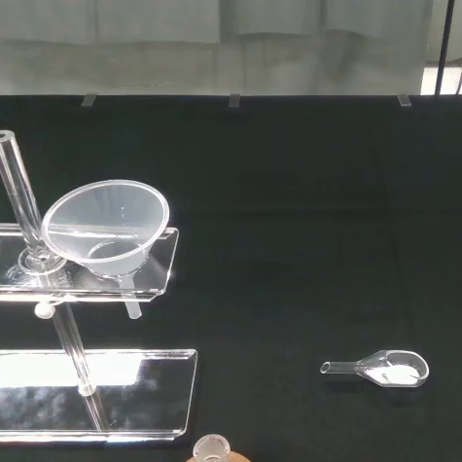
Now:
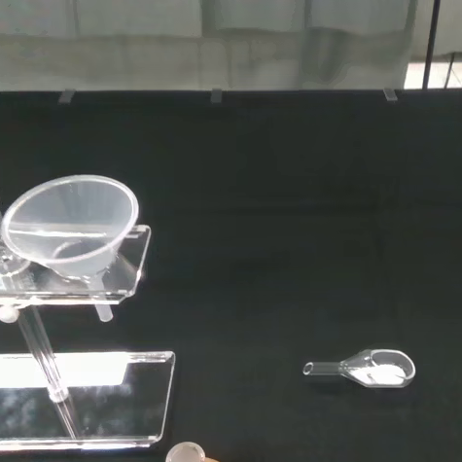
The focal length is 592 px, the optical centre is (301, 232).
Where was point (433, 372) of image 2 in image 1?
[446, 371]
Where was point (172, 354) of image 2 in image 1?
[195, 352]
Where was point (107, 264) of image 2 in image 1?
[139, 264]
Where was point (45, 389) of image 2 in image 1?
[73, 386]
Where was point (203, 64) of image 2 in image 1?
[220, 69]
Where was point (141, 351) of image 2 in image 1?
[165, 348]
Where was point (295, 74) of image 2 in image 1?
[309, 79]
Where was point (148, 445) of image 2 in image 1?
[172, 439]
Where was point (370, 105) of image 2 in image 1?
[384, 111]
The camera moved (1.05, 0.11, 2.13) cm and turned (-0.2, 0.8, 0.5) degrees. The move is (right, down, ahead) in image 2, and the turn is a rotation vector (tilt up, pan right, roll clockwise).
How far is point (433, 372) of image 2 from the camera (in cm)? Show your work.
Same point in image 1: (446, 371)
Lens distortion: small
With the camera's turn undone = (446, 371) rotated by (0.2, -0.8, -0.5) degrees = (438, 367)
Disparity in x = 438 - 433 = 5 px, too small to triangulate
Depth ≈ 58.5 cm
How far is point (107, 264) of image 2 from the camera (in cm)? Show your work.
Same point in image 1: (139, 264)
Lens distortion: small
With the camera's turn undone = (139, 264) rotated by (0.2, -0.8, -0.5) degrees = (130, 264)
Disparity in x = 130 - 107 = 23 px
Pixels from centre = 130 - 301 = -171 px
Depth = (focal length × move right - pixels from centre × move ahead) / disparity = (592 × 1.05 - (-171) × 2.13) / 23 = (621.6 - (-364.23)) / 23 = 985.83 / 23 = 42.9 cm
